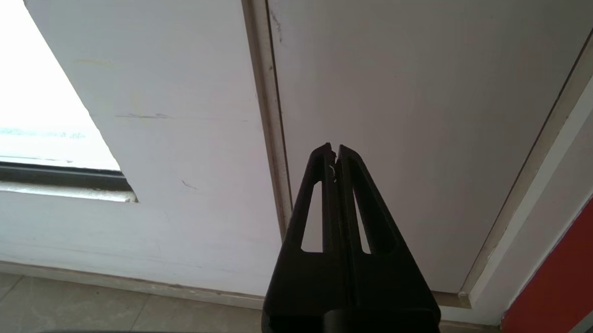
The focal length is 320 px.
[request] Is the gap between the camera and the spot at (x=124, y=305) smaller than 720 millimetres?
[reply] Nope.
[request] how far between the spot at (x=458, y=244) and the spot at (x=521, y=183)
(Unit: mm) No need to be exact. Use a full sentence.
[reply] The 3D distance between the spot at (x=458, y=244) and the spot at (x=521, y=183) comes to 236 millimetres.
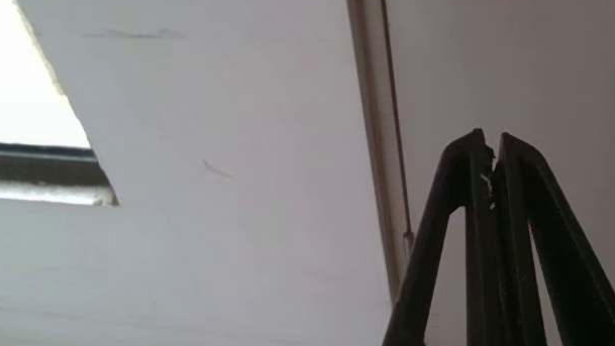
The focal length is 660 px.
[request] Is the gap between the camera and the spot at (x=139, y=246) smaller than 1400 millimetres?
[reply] Yep.
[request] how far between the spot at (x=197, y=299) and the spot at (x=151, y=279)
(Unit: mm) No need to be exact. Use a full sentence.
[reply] The 3D distance between the spot at (x=197, y=299) and the spot at (x=151, y=279) comes to 79 millimetres.
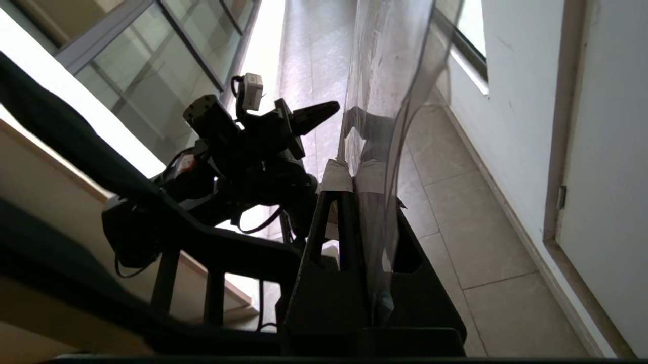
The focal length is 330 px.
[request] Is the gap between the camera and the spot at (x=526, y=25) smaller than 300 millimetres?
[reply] Nope.
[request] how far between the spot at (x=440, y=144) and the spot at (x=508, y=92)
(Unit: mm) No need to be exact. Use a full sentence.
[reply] The 3D distance between the spot at (x=440, y=144) and the spot at (x=508, y=92) comes to 935 millimetres.
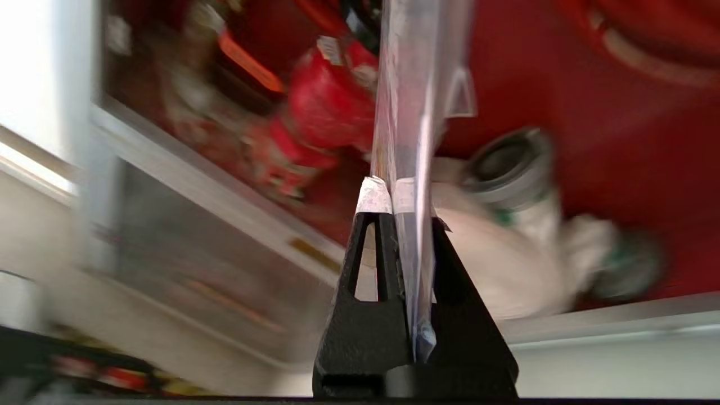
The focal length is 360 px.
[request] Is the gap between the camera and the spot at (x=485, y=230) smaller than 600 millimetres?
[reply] Yep.
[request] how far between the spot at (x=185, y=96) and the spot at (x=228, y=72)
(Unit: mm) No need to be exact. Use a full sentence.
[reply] The 3D distance between the spot at (x=185, y=96) and the spot at (x=228, y=72) comes to 59 millimetres.
